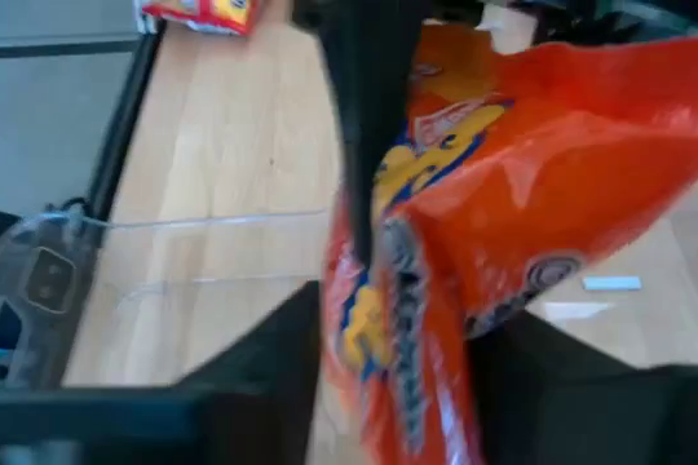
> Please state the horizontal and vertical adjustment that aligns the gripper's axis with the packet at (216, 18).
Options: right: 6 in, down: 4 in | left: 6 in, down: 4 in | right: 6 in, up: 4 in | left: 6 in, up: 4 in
left: 6 in, up: 4 in
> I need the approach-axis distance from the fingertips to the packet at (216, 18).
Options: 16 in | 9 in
16 in
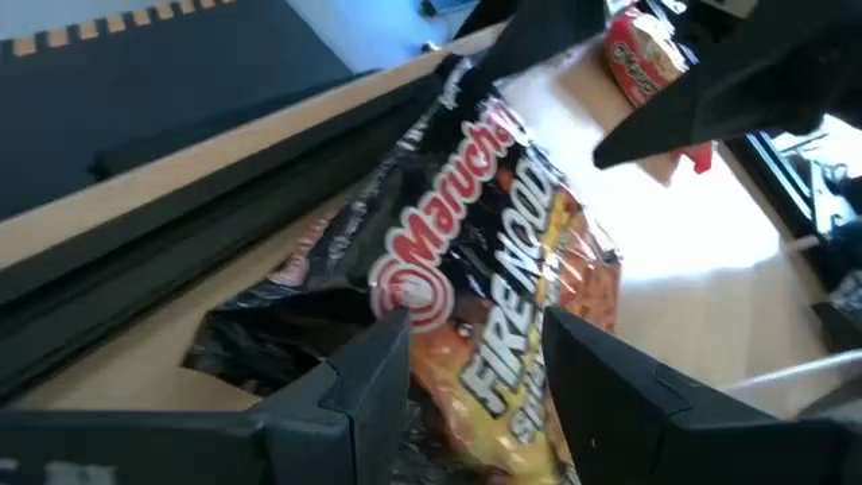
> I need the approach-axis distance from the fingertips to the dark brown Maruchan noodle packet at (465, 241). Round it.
1 in.
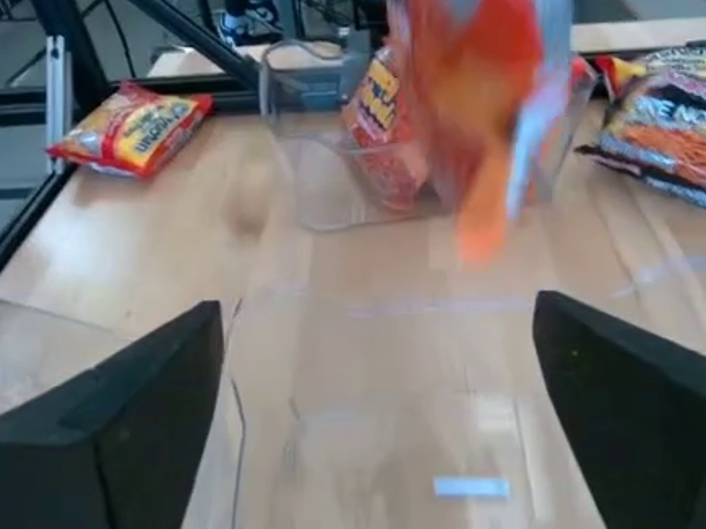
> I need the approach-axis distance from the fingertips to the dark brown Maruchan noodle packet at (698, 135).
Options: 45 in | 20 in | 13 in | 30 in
13 in
